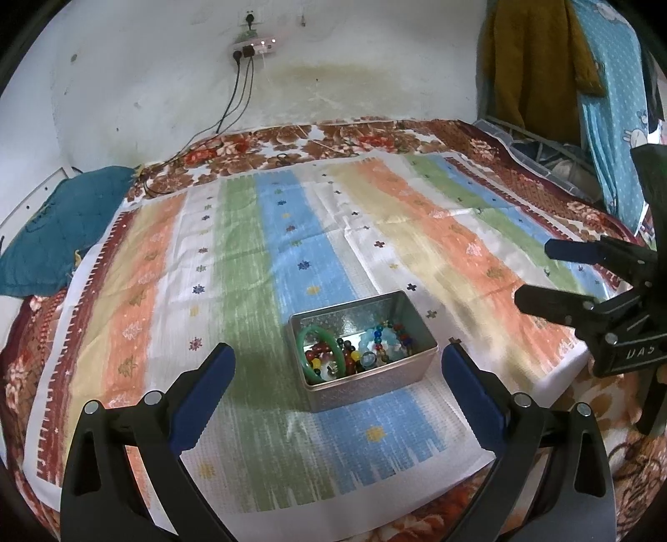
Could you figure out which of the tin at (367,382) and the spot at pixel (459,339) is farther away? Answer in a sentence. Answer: It would be the spot at pixel (459,339).
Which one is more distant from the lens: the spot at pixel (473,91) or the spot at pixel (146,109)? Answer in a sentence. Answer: The spot at pixel (473,91) lies farther out.
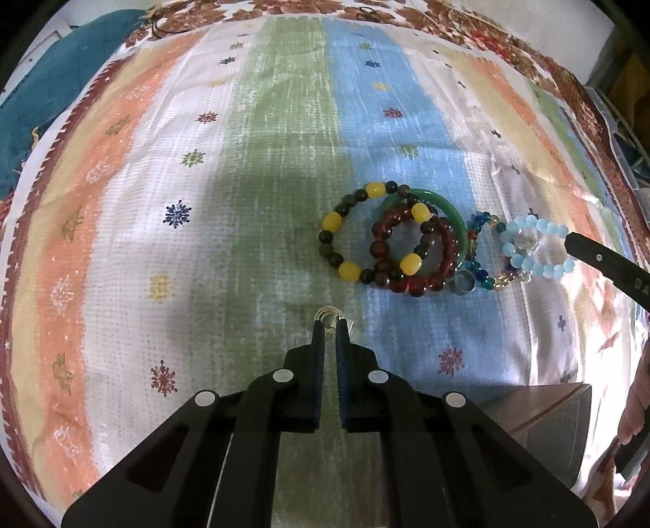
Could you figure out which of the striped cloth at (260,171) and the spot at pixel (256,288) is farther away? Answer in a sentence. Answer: It would be the striped cloth at (260,171).
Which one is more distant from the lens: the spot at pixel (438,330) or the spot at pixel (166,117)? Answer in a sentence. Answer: The spot at pixel (166,117) lies farther out.
